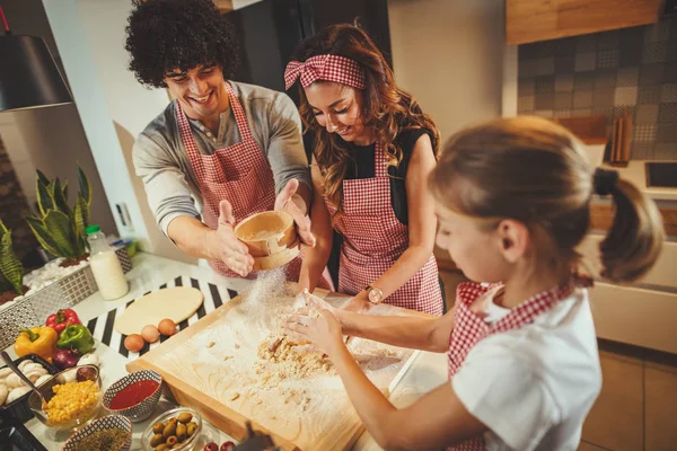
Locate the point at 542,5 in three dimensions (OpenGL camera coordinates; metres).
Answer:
(1.13, 1.22, -2.23)

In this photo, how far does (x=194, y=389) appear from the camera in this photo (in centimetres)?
112

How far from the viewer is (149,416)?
112cm

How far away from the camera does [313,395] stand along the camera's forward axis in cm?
106

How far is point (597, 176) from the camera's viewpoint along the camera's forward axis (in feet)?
2.13

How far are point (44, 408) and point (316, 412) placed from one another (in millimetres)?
748

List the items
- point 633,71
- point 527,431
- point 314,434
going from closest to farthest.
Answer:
point 527,431
point 314,434
point 633,71

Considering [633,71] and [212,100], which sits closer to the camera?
[212,100]

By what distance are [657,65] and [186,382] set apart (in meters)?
3.00

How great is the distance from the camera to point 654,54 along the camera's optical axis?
239 cm

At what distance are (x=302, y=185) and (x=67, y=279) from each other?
1.24 metres

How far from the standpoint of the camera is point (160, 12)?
138cm

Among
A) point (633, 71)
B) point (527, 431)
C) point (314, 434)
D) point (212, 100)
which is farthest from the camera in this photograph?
point (633, 71)

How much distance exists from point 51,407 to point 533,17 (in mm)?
2791

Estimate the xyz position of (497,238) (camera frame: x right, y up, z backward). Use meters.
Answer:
(0.26, -0.02, -0.67)

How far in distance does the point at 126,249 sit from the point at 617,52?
10.4 ft

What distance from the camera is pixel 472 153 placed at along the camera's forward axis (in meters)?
0.66

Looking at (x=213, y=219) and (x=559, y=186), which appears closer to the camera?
(x=559, y=186)

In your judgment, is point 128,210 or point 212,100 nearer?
point 212,100

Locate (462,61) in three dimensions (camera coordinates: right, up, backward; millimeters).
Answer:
(939, 1247, -3064)

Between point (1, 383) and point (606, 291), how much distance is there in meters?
2.79

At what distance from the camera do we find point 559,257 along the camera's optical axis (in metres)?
0.67

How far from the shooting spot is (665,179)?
7.39 ft
